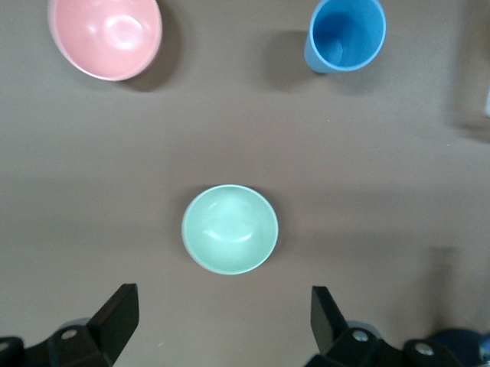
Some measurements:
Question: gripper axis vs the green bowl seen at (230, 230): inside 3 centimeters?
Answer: no

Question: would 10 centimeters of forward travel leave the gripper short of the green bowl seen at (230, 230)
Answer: yes

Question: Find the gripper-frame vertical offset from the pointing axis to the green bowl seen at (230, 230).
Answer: 4.8 centimeters down

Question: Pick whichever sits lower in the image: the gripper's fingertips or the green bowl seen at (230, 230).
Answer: the gripper's fingertips

